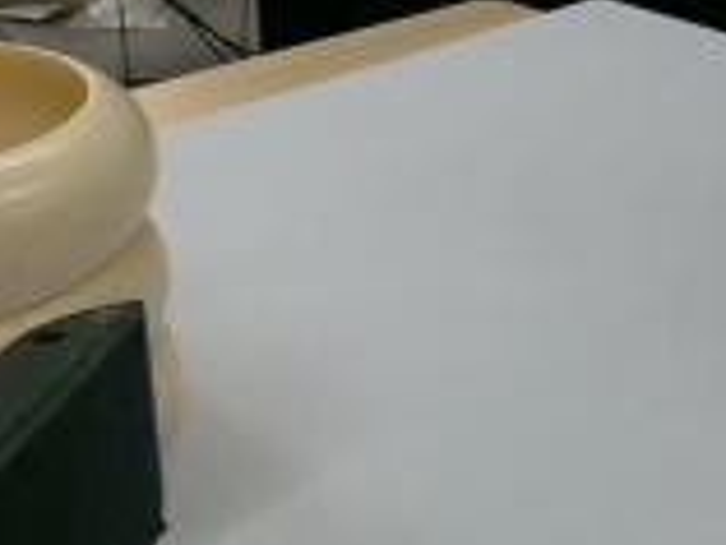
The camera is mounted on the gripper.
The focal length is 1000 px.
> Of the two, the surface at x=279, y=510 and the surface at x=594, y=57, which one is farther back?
I'd go with the surface at x=594, y=57.
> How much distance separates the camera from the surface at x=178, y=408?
The camera is 28.3 cm from the surface at x=178, y=408.
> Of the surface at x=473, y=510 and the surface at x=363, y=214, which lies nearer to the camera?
the surface at x=473, y=510
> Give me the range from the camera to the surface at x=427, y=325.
Roughly 33.5 cm from the viewpoint.
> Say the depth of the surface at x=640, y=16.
Looks like 65.9 cm.
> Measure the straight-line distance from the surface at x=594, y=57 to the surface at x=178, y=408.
It comes to 38.7 cm.
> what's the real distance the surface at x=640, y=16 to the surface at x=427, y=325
My estimate is 41.0 cm.
